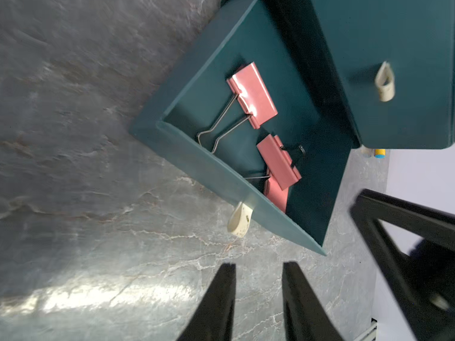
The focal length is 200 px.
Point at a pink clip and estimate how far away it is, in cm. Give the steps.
Location: (276, 156)
Opposite edges: (265, 138), (292, 184)
Size in pixels = √((292 - 265)² + (184 - 138)²) = 53 px
Physical size ≈ 5.2 cm
Distance from the camera = focal length · physical size / size in pixels = 200 · 5.2 / 53 = 19.6 cm
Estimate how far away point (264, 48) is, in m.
0.209
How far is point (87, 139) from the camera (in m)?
0.114
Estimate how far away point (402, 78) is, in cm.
14.6
